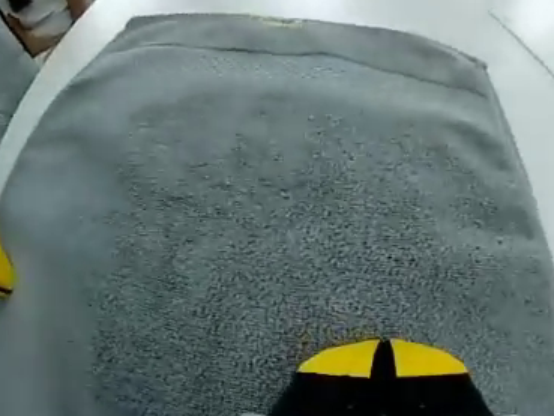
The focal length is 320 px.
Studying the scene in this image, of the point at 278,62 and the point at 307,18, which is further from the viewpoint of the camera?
the point at 307,18

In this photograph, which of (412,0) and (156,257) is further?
(412,0)

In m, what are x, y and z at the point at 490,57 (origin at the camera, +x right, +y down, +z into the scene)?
(0.194, -0.149, 0.229)

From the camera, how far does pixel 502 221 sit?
136mm

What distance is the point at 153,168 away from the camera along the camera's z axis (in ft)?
0.537

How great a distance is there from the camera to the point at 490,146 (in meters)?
0.164

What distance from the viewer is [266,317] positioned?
0.399ft

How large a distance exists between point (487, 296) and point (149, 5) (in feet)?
1.375

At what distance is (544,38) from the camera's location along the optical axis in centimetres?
27.8

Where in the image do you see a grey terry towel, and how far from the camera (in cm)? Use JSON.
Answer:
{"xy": [311, 180], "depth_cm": 15.4}

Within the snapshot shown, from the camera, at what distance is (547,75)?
0.730 feet

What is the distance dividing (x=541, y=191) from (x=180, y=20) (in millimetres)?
337

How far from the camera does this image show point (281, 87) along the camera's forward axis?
193 mm

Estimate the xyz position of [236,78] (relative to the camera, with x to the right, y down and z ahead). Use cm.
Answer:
(-3.1, -8.5, 20.2)

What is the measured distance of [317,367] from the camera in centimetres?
8.5

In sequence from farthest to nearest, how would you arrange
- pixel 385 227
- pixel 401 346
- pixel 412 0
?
pixel 412 0
pixel 385 227
pixel 401 346

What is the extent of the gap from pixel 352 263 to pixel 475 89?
0.579 ft
